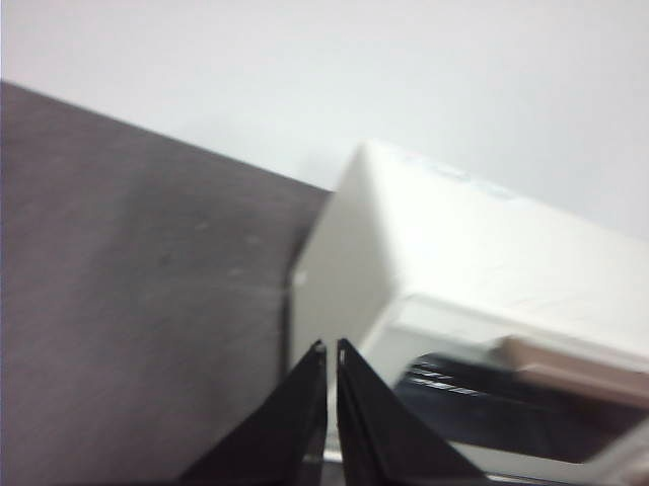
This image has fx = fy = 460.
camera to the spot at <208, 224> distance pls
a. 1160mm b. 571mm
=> b. 571mm
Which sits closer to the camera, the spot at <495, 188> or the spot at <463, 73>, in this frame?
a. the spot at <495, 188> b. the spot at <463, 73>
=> a. the spot at <495, 188>
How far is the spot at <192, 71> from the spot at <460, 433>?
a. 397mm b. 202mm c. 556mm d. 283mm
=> c. 556mm
